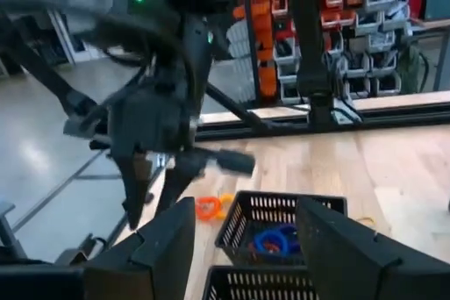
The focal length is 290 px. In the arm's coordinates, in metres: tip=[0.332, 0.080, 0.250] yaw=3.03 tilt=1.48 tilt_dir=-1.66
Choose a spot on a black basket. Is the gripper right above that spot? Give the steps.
Black basket: pixel (261, 210)
Where the gripper would land: below the image
Error right in the image ≈ 0.016 m
Error up in the image ≈ 0.268 m
Image right, in the arm's axes = (cos(yaw), sin(yaw)) = (cos(3.03), sin(3.03)) = (-0.994, 0.111)
Image up, in the arm's axes = (-sin(yaw), cos(yaw)) = (-0.111, -0.994)
Move = error right · image right + error up · image up = 0.016 · (-0.994, 0.111) + 0.268 · (-0.111, -0.994) = (-0.046, -0.265) m
Goal = tip + move = (0.332, 0.080) + (-0.046, -0.265) = (0.286, -0.185) m
Distance to move = √((-0.046)² + (-0.265)²) = 0.269 m
Lined up (within 0.02 m)? 0.269 ≥ 0.02, so no
